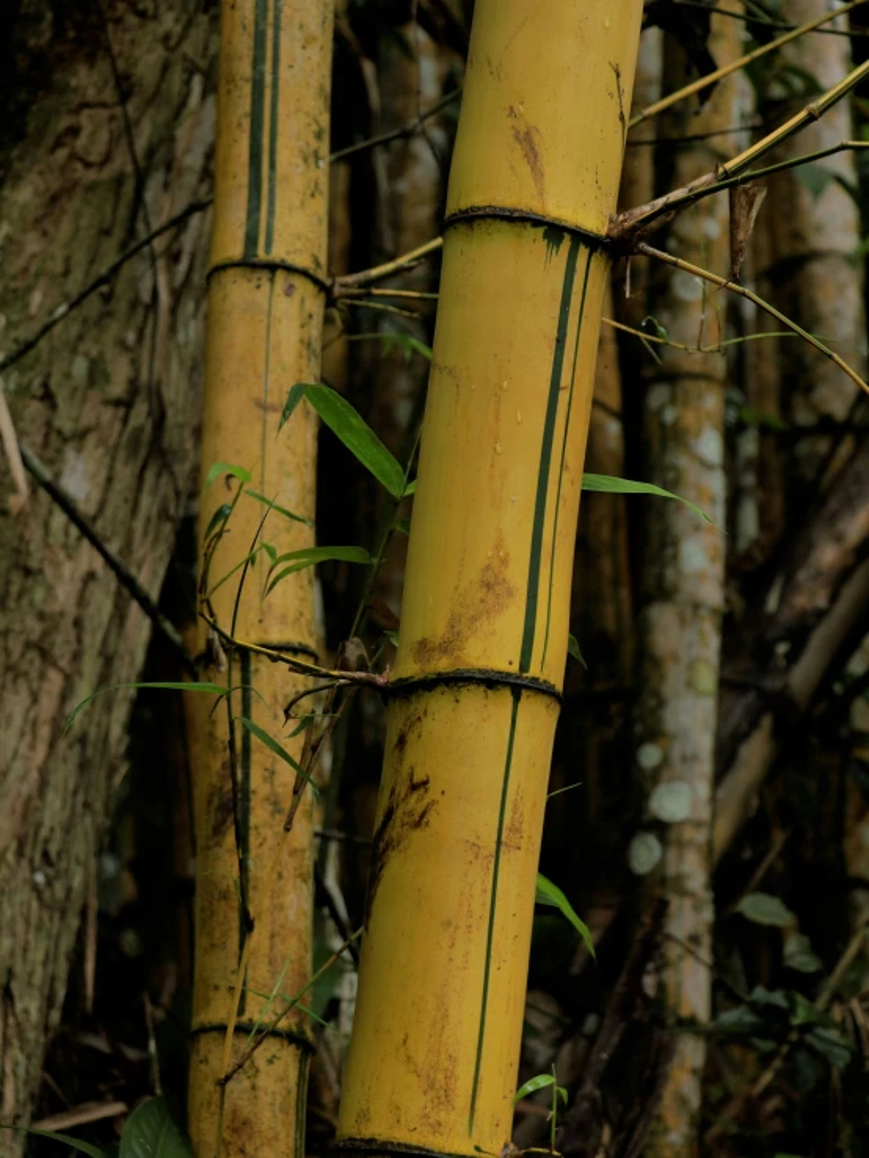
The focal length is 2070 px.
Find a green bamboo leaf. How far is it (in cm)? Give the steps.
Position in the image: (146, 684)
Edges: (72, 710), (226, 688)
Apparent size = √((226 − 72)² + (710 − 688)²) = 156 px
Physical size ≈ 9.1 cm
Depth = focal length × physical size ÷ apparent size = 2070 × 9.1 ÷ 156 = 120.8 cm
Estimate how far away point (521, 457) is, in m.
1.199
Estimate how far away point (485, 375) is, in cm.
120.6
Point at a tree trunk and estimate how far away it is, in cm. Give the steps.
Position in the image: (684, 609)
Edges: (669, 1150), (716, 21)
Apparent size = √((716 − 669)² + (1150 − 21)²) = 1130 px
Physical size ≈ 127.3 cm
Depth = focal length × physical size ÷ apparent size = 2070 × 127.3 ÷ 1130 = 233.2 cm
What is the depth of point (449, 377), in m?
1.221
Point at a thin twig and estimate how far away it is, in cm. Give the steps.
Position in the image: (294, 661)
Edges: (199, 615), (385, 686)
Apparent size = √((385 − 199)² + (686 − 615)²) = 199 px
Physical size ≈ 11.6 cm
Depth = focal length × physical size ÷ apparent size = 2070 × 11.6 ÷ 199 = 120.7 cm
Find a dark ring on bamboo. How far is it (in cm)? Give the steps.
Position in the image: (474, 678)
Edges: (389, 681), (554, 684)
Apparent size = √((554 − 389)² + (684 − 681)²) = 165 px
Physical size ≈ 9.4 cm
Depth = focal length × physical size ÷ apparent size = 2070 × 9.4 ÷ 165 = 117.9 cm
